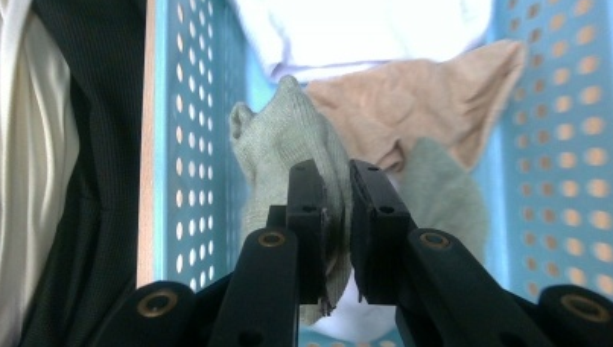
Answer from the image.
Tell me the distance from the camera to the sage-green knitted sock at (x=283, y=143). Report lengths in millimeters. Reply in plain English. Write "n/a" for anything that's not in the picture. Answer: From the look of it, the sage-green knitted sock at (x=283, y=143) is 117 millimeters from the camera.
In this picture, how far from the camera is the surface at (x=231, y=318) (millimeters)? Reply in plain English. Answer: In this image, the depth of the surface at (x=231, y=318) is roughly 51 millimeters.
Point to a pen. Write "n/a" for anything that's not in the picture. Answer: n/a
Need depth of the surface at (x=125, y=63) from the camera. Report lengths in millimeters. Reply in plain English. Answer: Relative to the camera, the surface at (x=125, y=63) sits at a depth of 245 millimeters.
